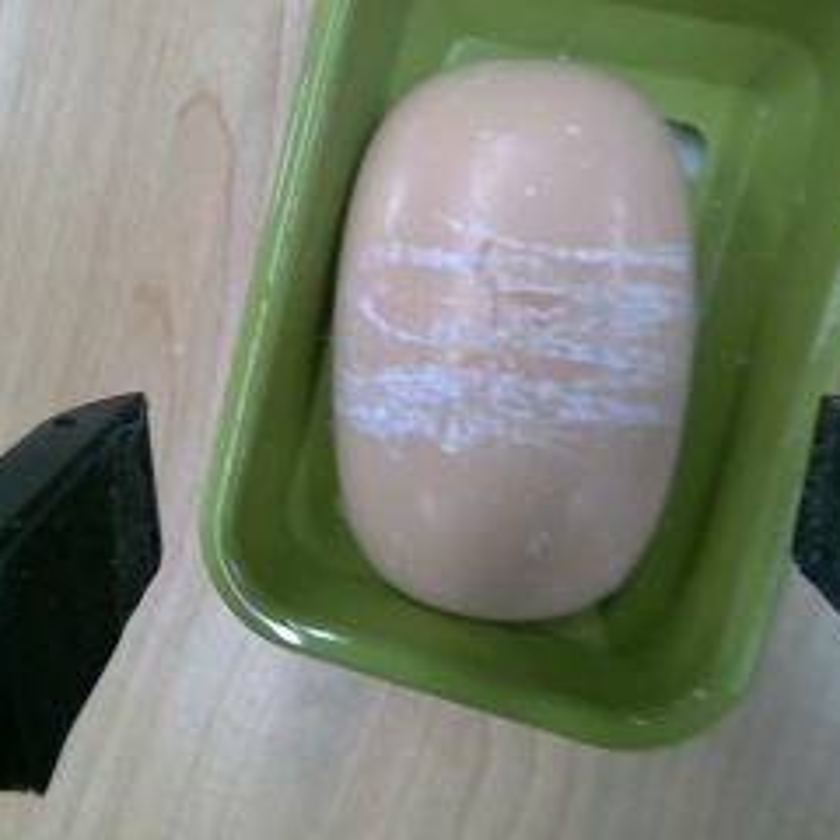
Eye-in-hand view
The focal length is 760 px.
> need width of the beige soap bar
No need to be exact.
Approximately 5 cm.
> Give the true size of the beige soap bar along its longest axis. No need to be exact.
Approximately 9 cm.
